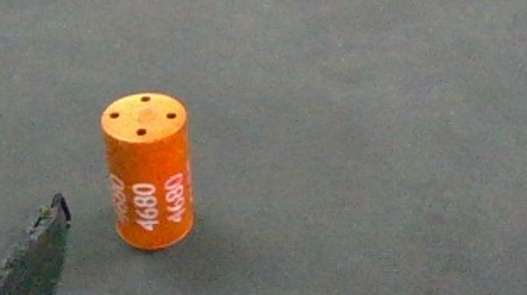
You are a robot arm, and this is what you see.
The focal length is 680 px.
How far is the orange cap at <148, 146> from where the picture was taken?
approx. 35.5 cm
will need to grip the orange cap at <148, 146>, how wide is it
approx. 4.2 cm
